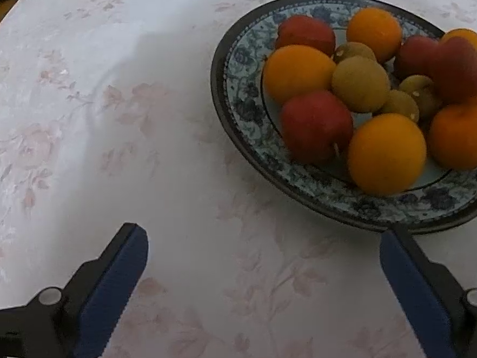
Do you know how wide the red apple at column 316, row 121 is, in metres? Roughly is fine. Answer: Maybe 0.03 metres.
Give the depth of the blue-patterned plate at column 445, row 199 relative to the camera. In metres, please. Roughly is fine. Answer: Depth: 0.14 metres.
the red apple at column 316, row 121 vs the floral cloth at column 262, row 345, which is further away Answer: That would be the red apple.
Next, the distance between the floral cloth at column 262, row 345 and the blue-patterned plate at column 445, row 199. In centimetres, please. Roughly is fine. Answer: Roughly 10 centimetres in a straight line.
